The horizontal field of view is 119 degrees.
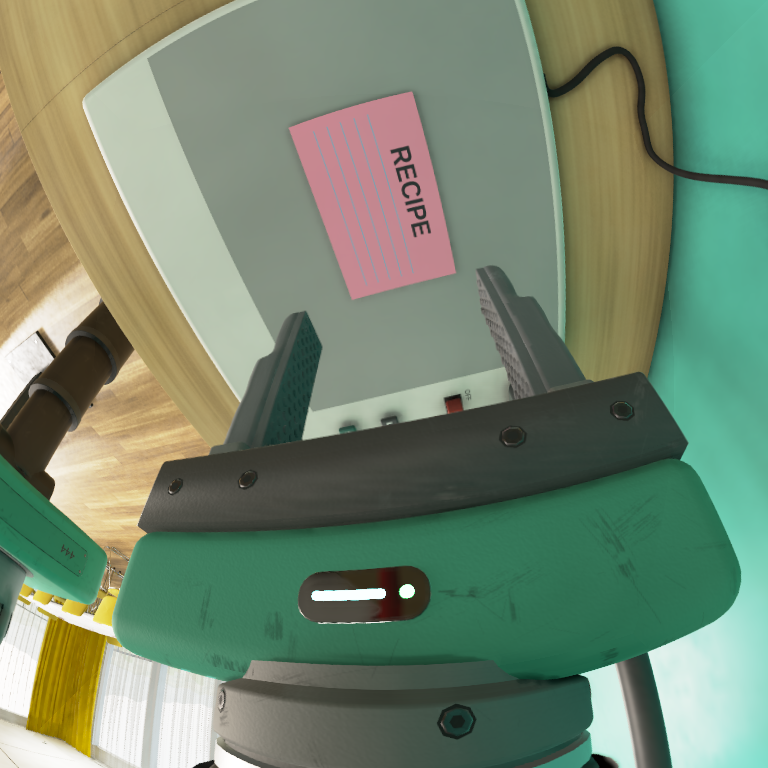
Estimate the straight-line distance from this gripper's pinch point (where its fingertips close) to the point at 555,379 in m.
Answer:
0.083

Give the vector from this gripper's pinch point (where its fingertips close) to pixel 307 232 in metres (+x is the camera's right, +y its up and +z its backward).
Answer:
(-0.055, 0.069, -0.076)

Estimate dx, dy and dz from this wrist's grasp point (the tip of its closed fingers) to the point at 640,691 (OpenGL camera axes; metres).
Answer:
(0.140, -0.203, 0.031)

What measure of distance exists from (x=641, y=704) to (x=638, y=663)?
0.088 ft

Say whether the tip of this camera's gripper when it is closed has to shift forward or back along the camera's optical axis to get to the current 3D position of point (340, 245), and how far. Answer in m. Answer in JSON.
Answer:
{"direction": "forward", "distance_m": 0.082}

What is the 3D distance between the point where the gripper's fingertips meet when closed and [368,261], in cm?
10.5

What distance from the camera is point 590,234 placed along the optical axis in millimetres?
251

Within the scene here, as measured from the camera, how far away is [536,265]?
0.804 feet

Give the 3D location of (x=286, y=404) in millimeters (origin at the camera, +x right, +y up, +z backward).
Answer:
(-31, -6, -113)

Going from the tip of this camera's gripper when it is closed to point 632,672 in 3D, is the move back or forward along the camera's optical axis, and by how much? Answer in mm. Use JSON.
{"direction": "back", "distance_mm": 19}

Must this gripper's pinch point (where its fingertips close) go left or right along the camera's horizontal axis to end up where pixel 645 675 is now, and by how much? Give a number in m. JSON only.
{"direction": "right", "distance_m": 0.144}

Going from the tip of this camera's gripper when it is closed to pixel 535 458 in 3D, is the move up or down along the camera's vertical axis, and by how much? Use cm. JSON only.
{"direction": "down", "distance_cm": 4.3}

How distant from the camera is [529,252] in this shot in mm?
239

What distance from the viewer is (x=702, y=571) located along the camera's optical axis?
3.1cm

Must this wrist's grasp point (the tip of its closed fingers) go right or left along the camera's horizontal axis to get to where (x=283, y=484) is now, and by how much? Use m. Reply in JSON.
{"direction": "left", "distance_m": 0.023}

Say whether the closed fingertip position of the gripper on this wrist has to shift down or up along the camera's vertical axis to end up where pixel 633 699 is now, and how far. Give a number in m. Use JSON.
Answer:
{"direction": "down", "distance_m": 0.208}

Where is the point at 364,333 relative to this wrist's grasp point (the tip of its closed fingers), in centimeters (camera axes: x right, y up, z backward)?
(-1.9, 0.7, -13.0)

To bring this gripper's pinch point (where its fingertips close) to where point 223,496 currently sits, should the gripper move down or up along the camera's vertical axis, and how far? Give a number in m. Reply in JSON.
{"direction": "down", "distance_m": 0.053}
